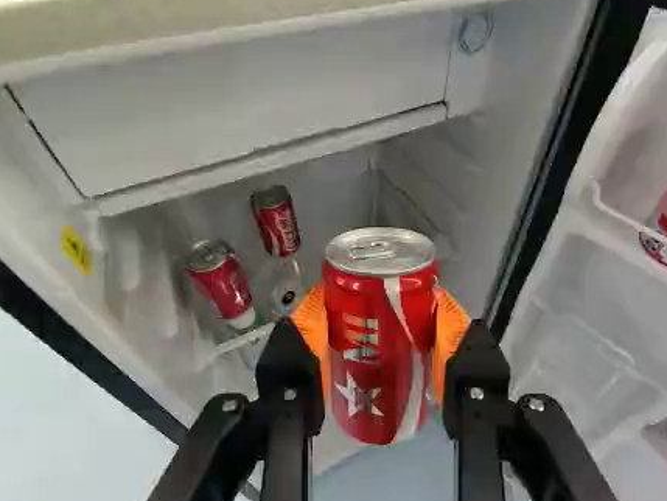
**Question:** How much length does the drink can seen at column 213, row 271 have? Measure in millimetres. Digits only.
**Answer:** 128

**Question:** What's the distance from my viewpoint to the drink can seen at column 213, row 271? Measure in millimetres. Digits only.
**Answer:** 437

